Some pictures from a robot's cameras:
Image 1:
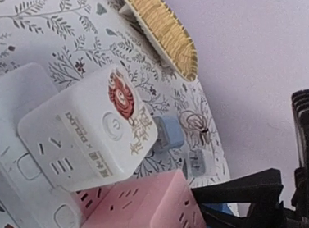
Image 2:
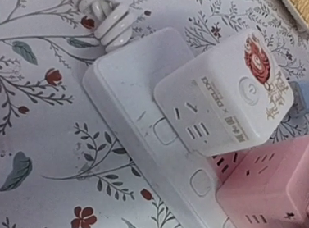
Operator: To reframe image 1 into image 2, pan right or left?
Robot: left
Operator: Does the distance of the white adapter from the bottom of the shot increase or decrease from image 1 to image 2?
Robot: increase
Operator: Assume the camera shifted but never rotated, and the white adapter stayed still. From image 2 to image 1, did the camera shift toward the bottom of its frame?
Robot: no
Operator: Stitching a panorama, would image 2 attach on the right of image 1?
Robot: no
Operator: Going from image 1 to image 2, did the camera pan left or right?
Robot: left
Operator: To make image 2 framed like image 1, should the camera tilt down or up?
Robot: up
